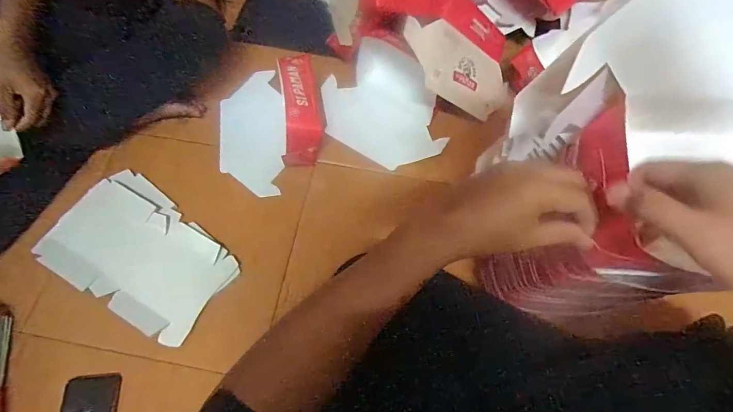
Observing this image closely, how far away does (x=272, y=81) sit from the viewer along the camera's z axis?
2.690 ft

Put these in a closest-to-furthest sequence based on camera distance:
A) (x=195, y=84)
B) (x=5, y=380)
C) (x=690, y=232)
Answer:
(x=690, y=232), (x=5, y=380), (x=195, y=84)

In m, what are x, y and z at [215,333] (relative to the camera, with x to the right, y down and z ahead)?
(-0.246, 0.207, 0.618)

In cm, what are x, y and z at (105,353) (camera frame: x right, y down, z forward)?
(-46.2, 26.1, 67.0)

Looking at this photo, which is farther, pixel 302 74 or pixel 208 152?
pixel 208 152

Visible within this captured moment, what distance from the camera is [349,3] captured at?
0.765 metres

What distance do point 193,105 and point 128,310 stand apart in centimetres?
43.3

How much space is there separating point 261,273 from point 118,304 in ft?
0.755

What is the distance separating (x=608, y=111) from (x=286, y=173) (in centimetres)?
57.1

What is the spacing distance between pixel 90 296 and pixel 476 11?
2.871 ft

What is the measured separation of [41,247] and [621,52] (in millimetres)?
892

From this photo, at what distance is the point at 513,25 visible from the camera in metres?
0.841

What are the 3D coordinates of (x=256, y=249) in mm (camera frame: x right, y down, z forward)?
(-198, 77, 683)

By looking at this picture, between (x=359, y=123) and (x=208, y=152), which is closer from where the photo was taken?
(x=208, y=152)

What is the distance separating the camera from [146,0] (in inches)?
30.46

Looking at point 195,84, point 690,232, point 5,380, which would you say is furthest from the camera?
point 195,84

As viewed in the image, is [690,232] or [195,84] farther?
[195,84]

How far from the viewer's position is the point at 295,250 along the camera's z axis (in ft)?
2.285

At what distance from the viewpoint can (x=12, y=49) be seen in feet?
2.064

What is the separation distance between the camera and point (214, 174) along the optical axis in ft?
2.453

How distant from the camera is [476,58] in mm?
745

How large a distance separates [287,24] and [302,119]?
35.9 centimetres

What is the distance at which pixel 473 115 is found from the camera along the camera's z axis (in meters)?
0.755
